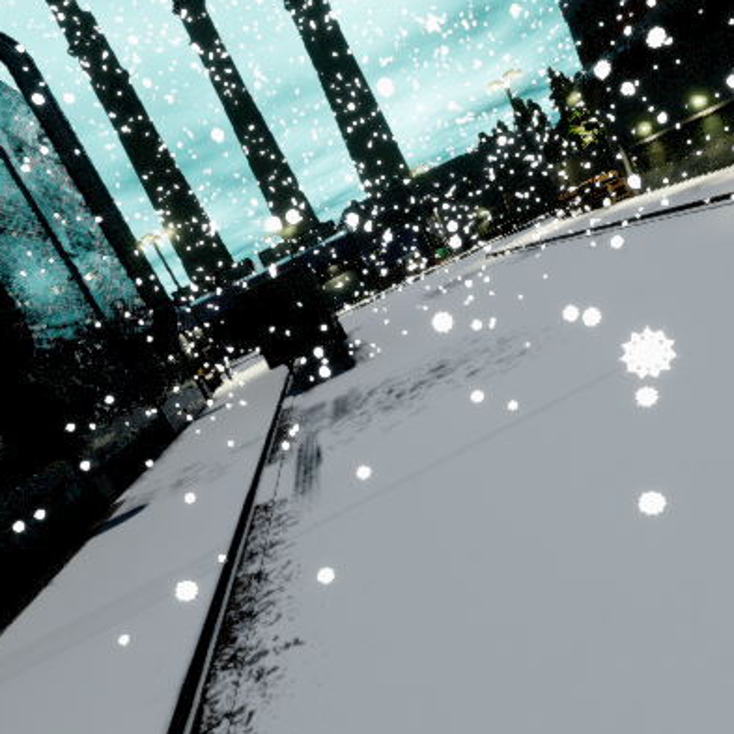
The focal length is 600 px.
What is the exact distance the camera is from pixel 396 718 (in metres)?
3.87

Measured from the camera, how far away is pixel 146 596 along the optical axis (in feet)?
25.9

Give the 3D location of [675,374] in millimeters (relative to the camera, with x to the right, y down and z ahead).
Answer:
(3898, 100, 7140)

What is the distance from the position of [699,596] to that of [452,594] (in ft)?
6.72

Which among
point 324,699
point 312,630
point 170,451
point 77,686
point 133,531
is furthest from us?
point 170,451

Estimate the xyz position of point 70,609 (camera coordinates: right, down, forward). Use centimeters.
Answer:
(-423, 355, 895)

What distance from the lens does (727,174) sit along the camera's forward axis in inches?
881

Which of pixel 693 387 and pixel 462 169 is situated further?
pixel 462 169

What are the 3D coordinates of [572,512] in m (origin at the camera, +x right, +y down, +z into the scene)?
(1.91, 1.35, 5.24)

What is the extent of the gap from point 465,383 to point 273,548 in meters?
5.27

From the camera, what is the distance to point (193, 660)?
5652 millimetres

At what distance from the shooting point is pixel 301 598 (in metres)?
6.27

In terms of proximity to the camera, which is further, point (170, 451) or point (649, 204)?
point (649, 204)

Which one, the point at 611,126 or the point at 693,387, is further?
the point at 611,126

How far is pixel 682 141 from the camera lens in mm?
28308

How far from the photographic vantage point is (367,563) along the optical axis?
6.31 m

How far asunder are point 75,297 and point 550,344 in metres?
17.2

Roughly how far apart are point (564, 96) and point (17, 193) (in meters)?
60.9

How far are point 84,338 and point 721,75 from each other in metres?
26.6

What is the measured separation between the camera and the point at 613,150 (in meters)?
33.8

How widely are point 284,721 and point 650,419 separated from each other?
185 inches

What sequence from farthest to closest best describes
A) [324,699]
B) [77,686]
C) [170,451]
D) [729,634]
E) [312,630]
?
[170,451] → [77,686] → [312,630] → [324,699] → [729,634]

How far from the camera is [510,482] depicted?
6483 millimetres
